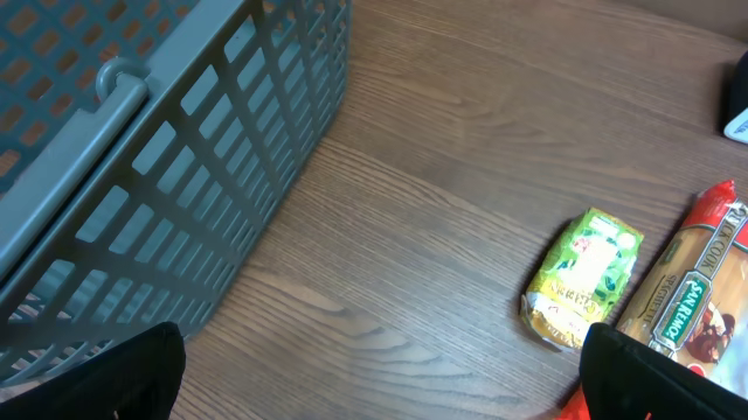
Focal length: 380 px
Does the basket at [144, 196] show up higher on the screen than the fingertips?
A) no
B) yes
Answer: B
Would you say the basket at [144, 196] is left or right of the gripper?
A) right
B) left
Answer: B
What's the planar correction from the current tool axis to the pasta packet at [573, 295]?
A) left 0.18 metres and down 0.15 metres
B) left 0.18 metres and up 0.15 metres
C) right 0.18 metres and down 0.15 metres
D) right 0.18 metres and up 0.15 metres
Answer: C
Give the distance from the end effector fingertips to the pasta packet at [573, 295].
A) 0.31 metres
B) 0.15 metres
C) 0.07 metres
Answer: A
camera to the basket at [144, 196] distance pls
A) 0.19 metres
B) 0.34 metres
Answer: A
